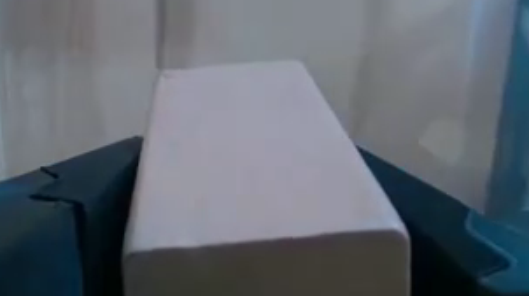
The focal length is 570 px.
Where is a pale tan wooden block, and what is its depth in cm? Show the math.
Pixel: (268, 263)
Edges: (130, 218), (398, 218)
Span in the image = 398 - 130 = 268 px
Physical span ≈ 3.1 cm
Depth = focal length * physical span / span in the image = 570 * 3.1 / 268 = 6.6 cm
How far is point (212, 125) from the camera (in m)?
0.090
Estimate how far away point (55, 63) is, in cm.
18.0
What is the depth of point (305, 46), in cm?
20.1
